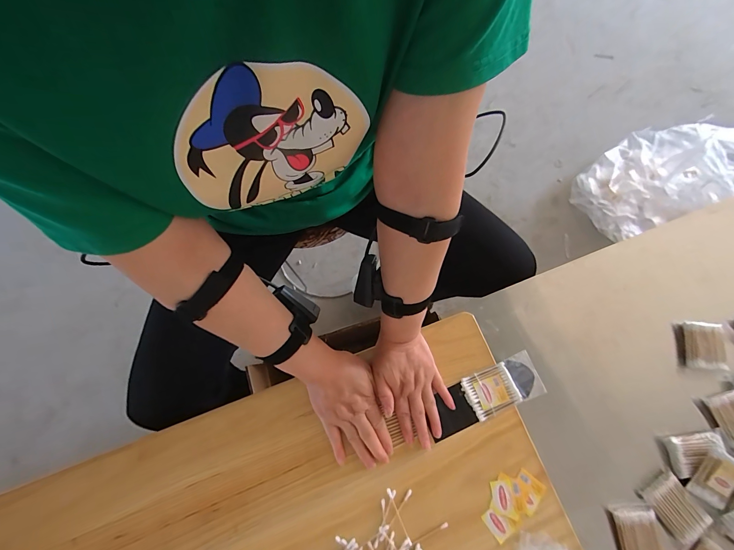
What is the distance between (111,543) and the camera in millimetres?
432

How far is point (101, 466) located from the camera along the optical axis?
1.531 feet

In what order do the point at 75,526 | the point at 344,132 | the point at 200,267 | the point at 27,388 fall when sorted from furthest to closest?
the point at 27,388 → the point at 75,526 → the point at 200,267 → the point at 344,132

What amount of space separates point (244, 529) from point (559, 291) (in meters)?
0.61

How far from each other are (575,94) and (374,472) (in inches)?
56.10

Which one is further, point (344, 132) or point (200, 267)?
point (200, 267)

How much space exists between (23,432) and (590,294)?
58.25 inches

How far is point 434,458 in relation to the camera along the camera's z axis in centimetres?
46.0

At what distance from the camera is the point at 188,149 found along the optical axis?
0.23 meters

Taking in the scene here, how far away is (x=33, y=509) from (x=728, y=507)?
99.5cm

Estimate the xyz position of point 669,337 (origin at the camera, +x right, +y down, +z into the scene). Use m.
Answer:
(0.528, 0.110, 0.559)

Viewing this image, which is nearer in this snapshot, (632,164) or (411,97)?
(411,97)

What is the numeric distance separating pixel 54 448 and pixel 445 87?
52.58 inches

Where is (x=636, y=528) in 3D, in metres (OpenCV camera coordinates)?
(0.388, 0.365, 0.461)

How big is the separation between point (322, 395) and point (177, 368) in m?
0.26

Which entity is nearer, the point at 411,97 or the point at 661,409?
the point at 411,97

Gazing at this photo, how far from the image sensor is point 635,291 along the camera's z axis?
0.56 metres

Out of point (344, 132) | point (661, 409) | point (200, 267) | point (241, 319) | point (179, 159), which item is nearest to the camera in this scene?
point (179, 159)

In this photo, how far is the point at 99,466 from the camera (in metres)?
0.47

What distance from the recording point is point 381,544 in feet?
1.41

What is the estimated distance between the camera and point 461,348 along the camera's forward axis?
0.52 meters

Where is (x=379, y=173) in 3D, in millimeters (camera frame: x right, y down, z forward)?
(12, -98, 309)

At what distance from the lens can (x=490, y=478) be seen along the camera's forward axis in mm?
454
